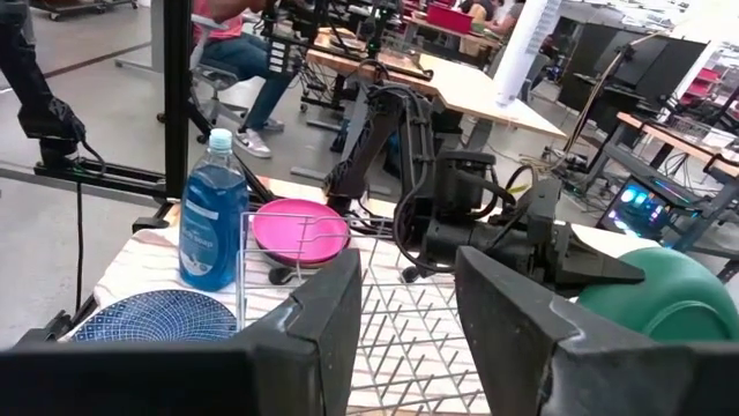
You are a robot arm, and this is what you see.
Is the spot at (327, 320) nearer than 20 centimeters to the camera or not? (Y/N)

Y.

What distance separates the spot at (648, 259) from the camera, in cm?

~35.3 centimeters.

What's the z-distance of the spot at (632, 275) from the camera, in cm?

~34.1 centimeters.

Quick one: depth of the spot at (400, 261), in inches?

~32.6 inches.

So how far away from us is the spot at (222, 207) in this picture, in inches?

~22.2 inches.

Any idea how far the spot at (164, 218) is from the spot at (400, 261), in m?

~0.497 meters.

